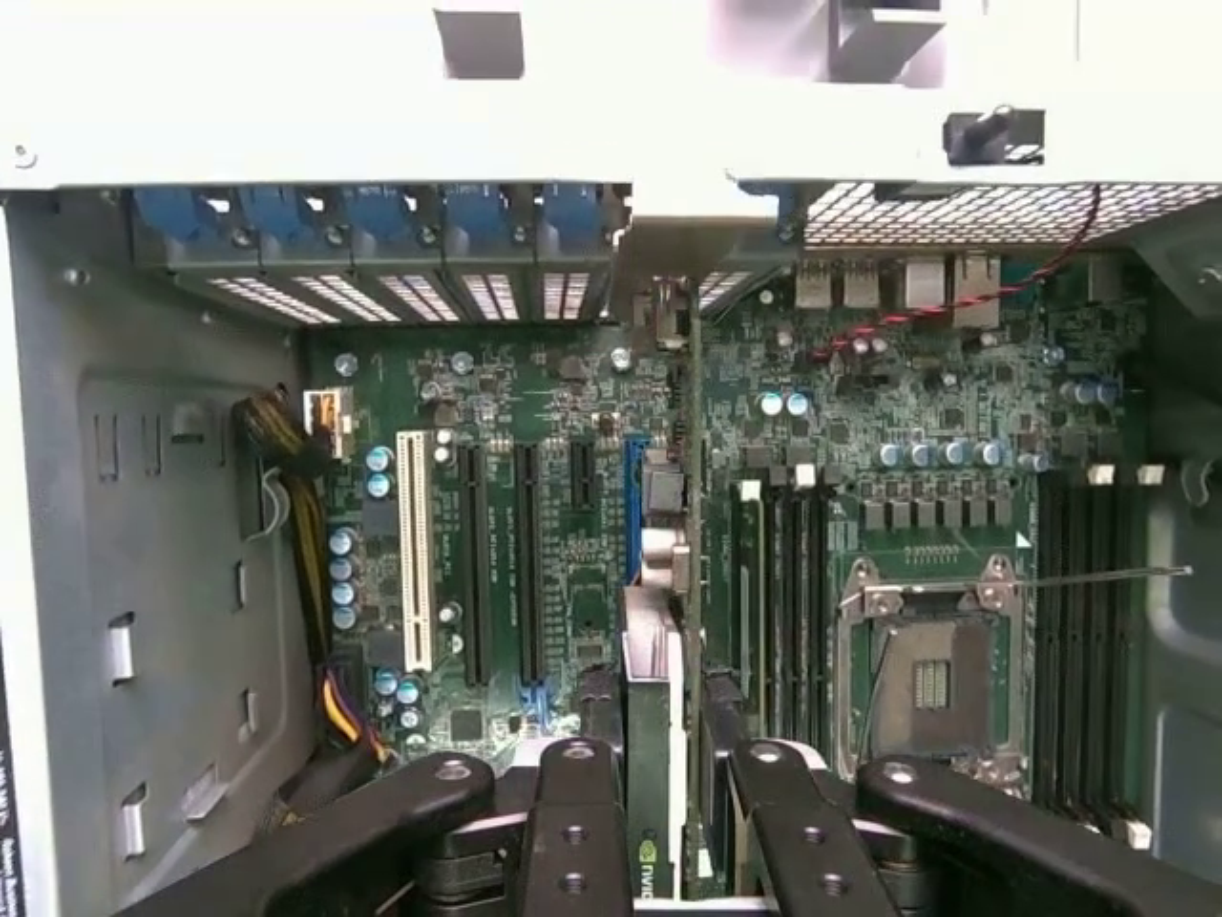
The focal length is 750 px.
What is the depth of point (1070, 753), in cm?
29.9
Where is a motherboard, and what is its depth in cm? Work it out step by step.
Location: (892, 457)
Endpoints: (330, 529), (1137, 535)
Size in the image = sqrt((1137 - 330)**2 + (535 - 529)**2) = 807 px
True size ~ 31.4 cm
Distance from the camera = focal length * true size / size in the image = 750 * 31.4 / 807 = 29.2 cm
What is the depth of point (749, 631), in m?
0.286
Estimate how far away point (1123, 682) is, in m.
0.300
